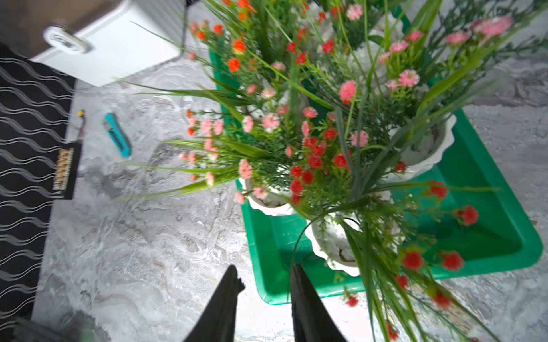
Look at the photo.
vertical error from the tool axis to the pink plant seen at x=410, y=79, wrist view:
Up: 8.1 cm.
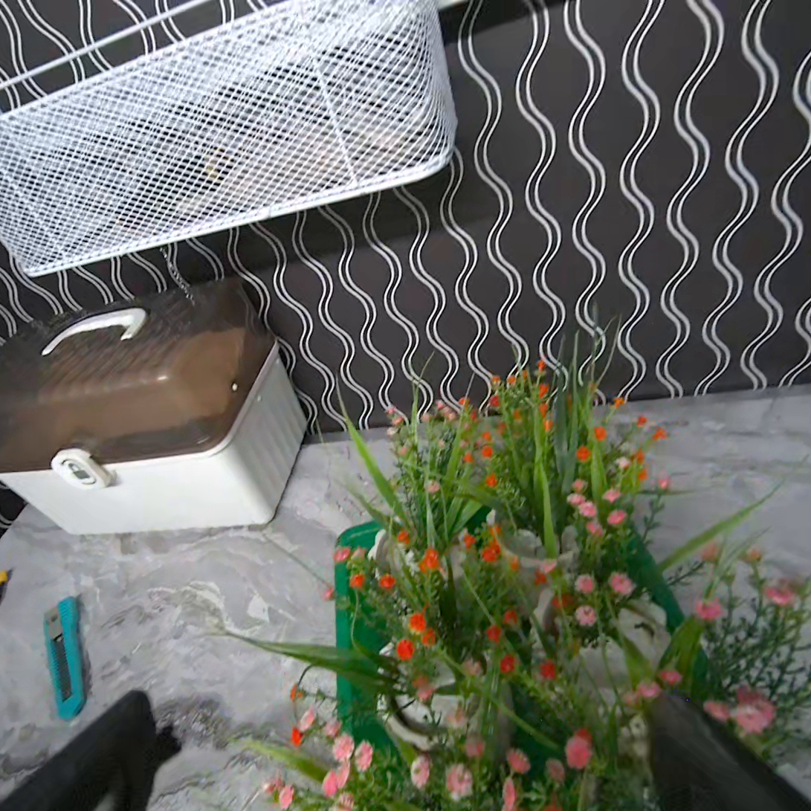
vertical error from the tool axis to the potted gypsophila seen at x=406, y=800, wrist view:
Down: 15.2 cm.
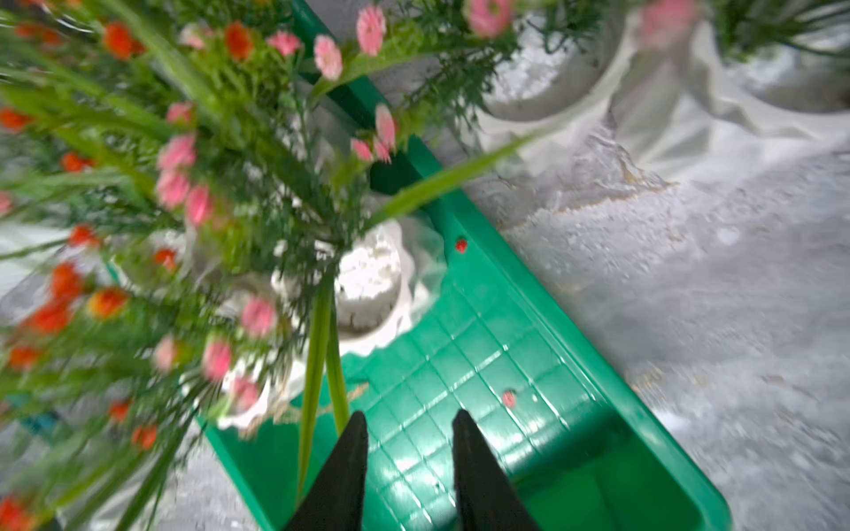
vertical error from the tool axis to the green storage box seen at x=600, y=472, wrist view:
Down: 11.0 cm.
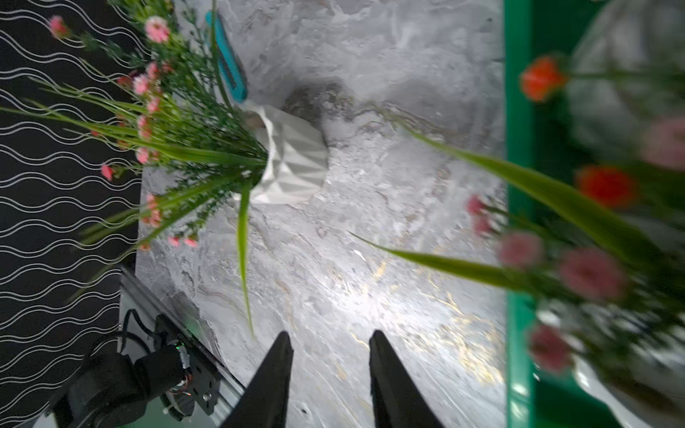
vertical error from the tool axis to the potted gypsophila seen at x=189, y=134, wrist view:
Up: 5.6 cm.
